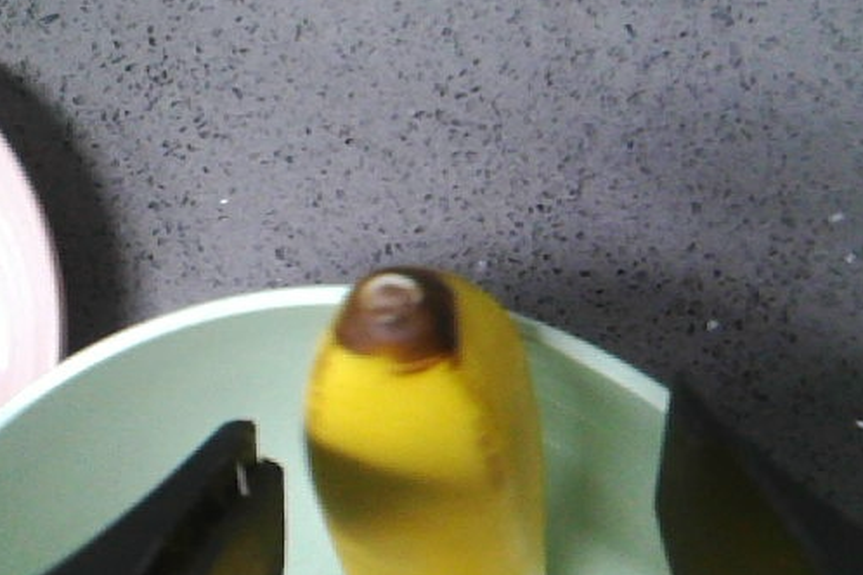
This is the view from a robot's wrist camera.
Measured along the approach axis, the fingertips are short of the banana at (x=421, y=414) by 0.6 cm.
